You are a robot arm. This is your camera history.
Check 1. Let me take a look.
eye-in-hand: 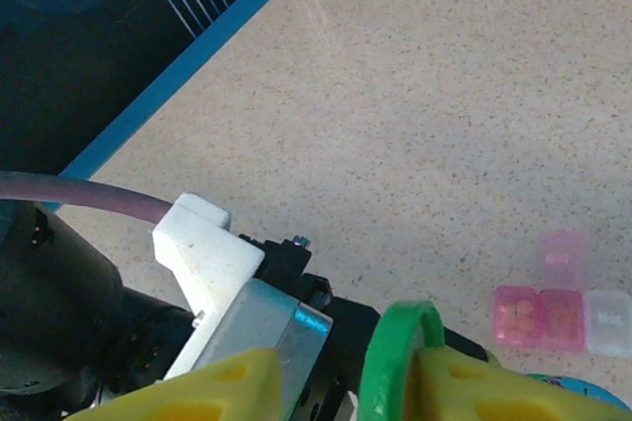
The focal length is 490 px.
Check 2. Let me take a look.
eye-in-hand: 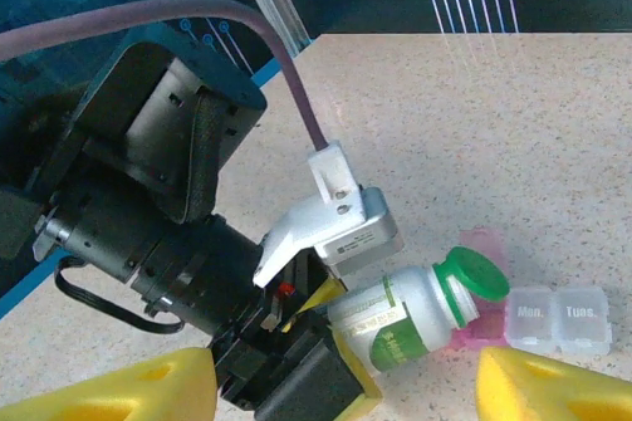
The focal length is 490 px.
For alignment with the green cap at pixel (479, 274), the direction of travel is right.
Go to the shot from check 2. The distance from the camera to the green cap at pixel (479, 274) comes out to 27 centimetres.
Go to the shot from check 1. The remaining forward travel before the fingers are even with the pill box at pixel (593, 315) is 18 centimetres.
